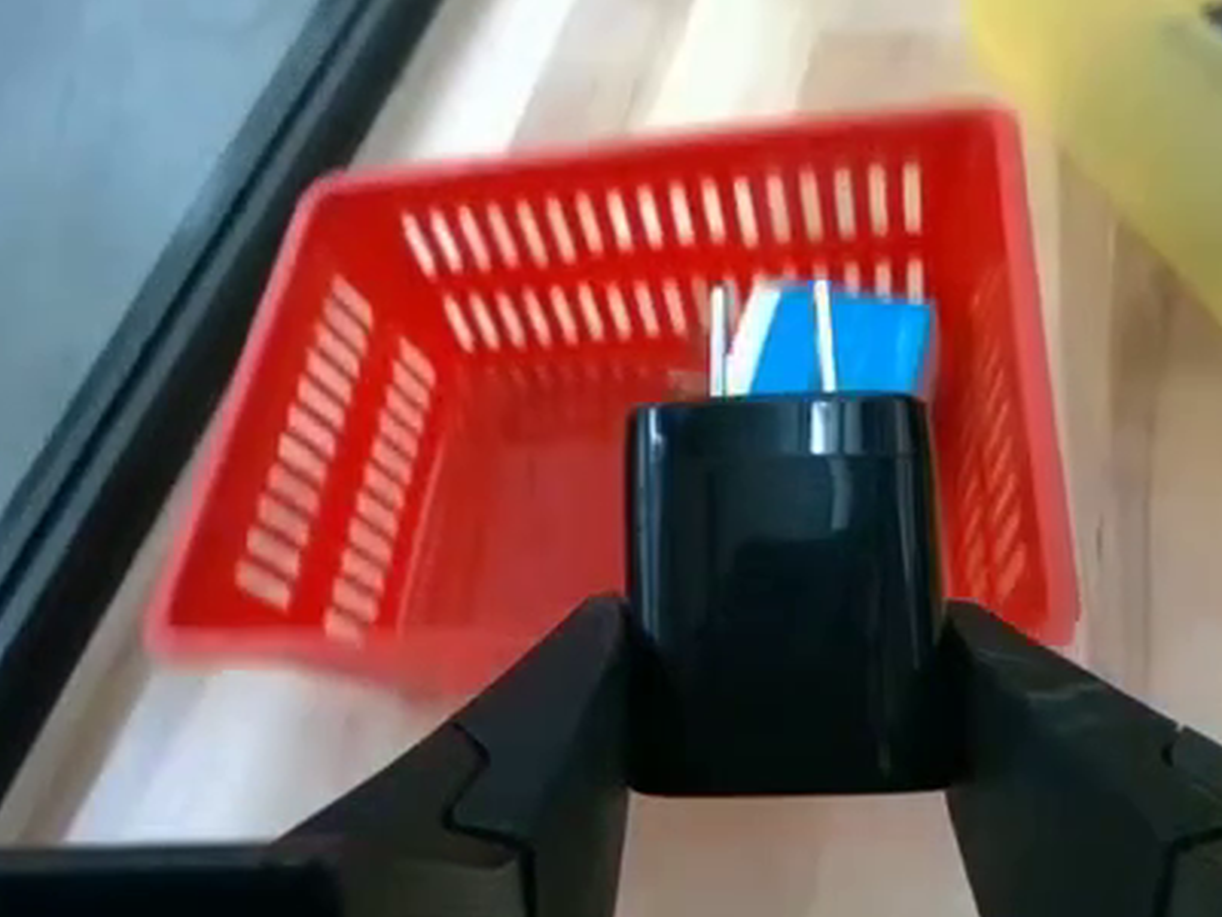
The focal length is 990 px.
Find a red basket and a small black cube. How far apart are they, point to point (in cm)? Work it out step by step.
Red basket: pixel (336, 443), depth ~ 22.1 cm
Small black cube: pixel (784, 592), depth ~ 9.0 cm
Offset in the image plane ~ 9.0 cm
Depth offset = 22.1 - 9.0 = 13.1 cm
Distance = sqrt(offset in the image plane**2 + depth offset**2) = sqrt(9.0**2 + 13.1**2) = 15.9 cm
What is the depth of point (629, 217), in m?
0.226
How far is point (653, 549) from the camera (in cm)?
9.4
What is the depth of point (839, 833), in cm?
18.8
